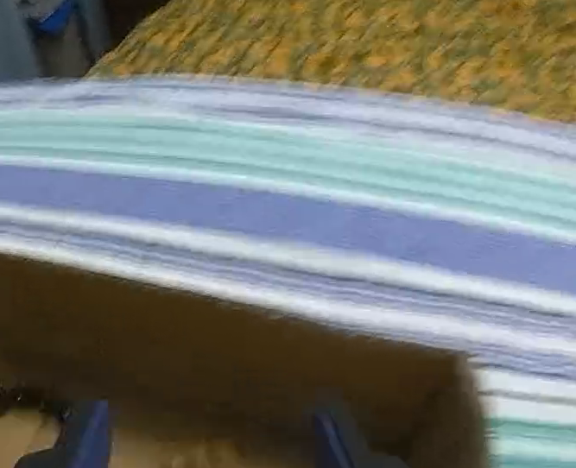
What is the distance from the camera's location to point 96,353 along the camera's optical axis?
0.727ft

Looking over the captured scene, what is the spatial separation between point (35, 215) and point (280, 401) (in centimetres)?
24.1

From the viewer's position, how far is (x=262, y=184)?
1.209ft

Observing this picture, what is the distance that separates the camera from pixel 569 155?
0.396 meters

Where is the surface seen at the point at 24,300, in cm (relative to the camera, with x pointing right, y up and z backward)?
(-11.3, -2.8, -20.7)

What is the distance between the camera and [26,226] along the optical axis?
1.120ft

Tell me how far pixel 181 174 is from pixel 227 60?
0.866 meters

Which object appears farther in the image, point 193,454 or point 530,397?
point 530,397

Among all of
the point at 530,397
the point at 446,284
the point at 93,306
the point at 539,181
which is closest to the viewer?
the point at 93,306

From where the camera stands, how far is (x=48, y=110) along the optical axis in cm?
46.1

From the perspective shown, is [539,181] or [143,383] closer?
[143,383]

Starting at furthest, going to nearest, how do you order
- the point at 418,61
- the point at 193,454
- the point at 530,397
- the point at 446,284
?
the point at 418,61 → the point at 446,284 → the point at 530,397 → the point at 193,454

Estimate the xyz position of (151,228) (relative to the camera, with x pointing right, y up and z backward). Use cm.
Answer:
(-8.9, 0.4, -33.9)

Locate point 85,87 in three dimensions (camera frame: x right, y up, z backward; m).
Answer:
(-0.198, 0.149, -0.489)

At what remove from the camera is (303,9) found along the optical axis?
1413 mm

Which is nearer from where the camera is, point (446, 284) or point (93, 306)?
point (93, 306)

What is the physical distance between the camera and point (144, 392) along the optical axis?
23.7cm

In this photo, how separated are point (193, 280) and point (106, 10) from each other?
2091 millimetres

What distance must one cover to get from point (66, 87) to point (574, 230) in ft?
1.552

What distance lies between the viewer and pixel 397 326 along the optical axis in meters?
0.280

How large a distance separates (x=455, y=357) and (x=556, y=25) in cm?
161.6

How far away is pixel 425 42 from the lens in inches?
49.20

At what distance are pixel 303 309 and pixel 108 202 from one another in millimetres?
164
